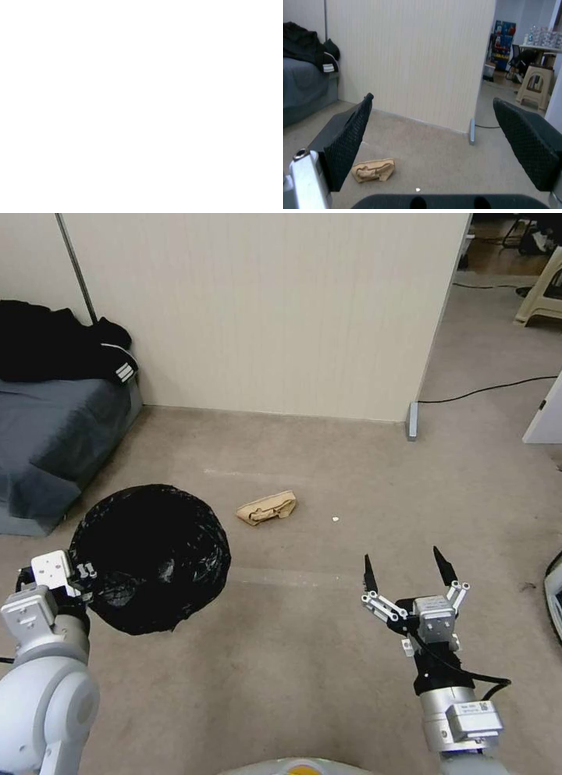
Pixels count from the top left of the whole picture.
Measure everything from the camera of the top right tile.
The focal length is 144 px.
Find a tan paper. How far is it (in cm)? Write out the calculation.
Location: (373, 169)
Edges: (351, 173), (394, 168)
Apparent size = sqrt((394 - 351)^2 + (173 - 168)^2) = 43 px
Real size ≈ 18.9 cm
Distance from the camera = focal length * real size / apparent size = 144 * 18.9 / 43 = 63.3 cm
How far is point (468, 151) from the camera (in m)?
0.96
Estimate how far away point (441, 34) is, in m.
1.05
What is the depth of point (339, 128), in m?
0.08
